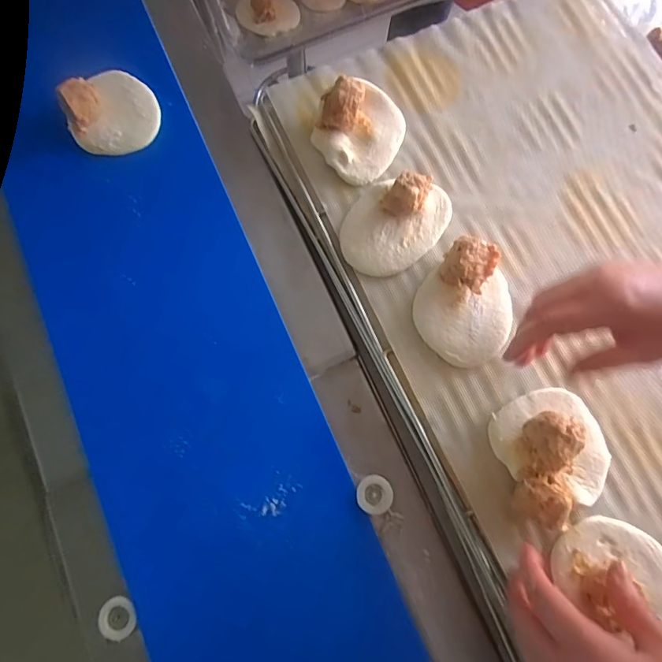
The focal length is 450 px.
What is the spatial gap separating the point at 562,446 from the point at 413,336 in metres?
0.144

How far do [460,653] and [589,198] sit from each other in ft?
1.388

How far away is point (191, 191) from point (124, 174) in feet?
0.214

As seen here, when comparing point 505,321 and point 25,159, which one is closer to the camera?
point 505,321

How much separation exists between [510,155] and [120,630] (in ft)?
1.769

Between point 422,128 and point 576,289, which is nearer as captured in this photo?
point 576,289

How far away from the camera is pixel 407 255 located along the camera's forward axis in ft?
1.357

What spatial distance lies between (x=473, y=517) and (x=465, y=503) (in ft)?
0.040

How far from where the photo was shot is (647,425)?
38.5 cm

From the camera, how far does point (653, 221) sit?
43.0cm

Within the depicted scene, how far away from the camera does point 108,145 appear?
0.448 metres

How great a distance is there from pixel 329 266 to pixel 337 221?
0.143 feet

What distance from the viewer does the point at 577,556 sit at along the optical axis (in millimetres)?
355

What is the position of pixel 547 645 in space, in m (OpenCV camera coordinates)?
(0.137, 0.198, 0.285)

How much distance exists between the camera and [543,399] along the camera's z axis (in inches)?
15.17

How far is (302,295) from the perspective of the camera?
0.428 meters

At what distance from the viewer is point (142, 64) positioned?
1.557 ft

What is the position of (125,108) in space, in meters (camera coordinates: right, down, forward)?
(-0.207, -0.224, 0.454)

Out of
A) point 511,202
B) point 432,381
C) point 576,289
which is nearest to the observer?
point 576,289

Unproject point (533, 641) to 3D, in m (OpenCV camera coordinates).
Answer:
(0.132, 0.202, 0.294)

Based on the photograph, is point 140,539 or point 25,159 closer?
point 140,539

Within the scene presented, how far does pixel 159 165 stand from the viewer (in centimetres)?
45.2

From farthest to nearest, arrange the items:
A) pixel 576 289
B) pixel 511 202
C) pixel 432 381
pixel 511 202 > pixel 432 381 > pixel 576 289
